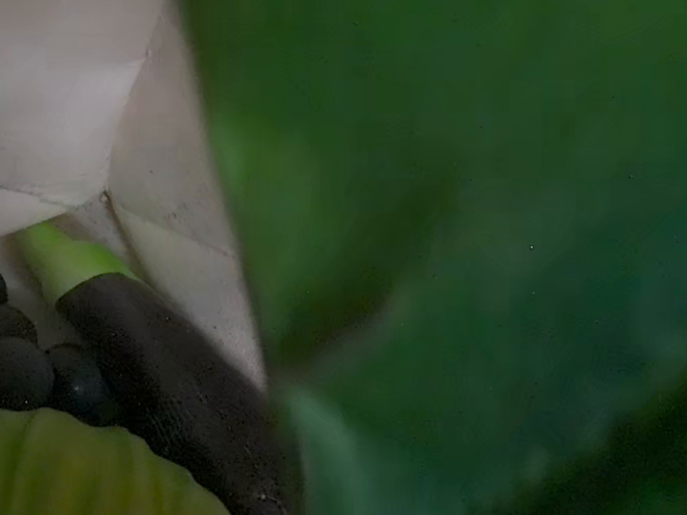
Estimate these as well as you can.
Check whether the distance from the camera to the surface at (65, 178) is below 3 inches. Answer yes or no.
No
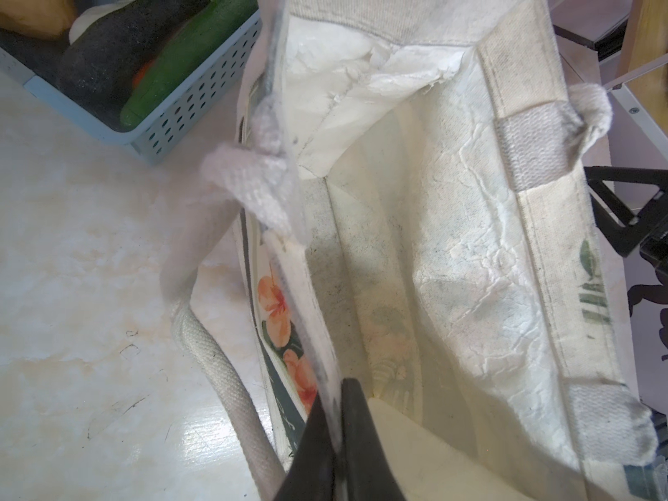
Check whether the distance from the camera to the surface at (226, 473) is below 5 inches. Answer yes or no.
No
